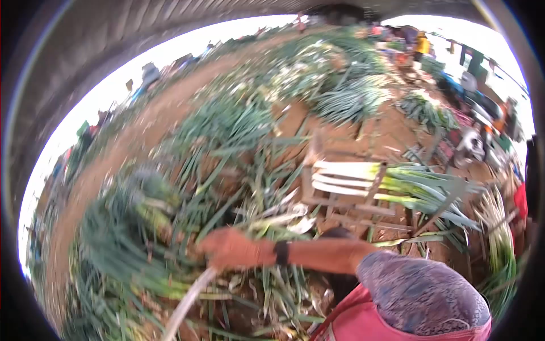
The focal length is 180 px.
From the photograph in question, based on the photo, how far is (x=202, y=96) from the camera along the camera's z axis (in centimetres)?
207.6

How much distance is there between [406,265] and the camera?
0.515 ft

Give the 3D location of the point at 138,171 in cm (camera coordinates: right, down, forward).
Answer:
(-123.9, -5.5, 124.7)

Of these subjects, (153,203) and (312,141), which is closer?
(312,141)

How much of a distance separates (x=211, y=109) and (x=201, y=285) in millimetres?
1773

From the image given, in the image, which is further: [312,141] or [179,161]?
[179,161]

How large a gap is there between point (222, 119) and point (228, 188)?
31.93 inches

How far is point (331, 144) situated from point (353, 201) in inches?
17.71

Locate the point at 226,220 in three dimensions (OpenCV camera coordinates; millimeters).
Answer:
(-247, 222, 867)

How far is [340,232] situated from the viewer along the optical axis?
2.533 ft

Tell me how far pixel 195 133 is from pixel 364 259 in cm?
162.8

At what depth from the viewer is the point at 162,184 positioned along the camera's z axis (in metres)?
1.104

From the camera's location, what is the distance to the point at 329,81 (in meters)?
1.700

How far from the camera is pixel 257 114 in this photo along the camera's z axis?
1.504 m

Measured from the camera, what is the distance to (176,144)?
59.38 inches

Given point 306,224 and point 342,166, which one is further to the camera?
point 306,224

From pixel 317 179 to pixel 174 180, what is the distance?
40.27 inches

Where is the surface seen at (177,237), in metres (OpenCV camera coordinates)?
(-0.513, 0.314, 0.782)

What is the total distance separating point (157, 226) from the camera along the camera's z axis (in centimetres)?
80.7

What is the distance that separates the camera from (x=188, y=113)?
1935 millimetres

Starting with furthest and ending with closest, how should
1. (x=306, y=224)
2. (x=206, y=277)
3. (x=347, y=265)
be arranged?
1. (x=306, y=224)
2. (x=206, y=277)
3. (x=347, y=265)

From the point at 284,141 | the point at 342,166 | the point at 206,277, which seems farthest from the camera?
the point at 284,141

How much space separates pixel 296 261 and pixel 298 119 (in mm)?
1278
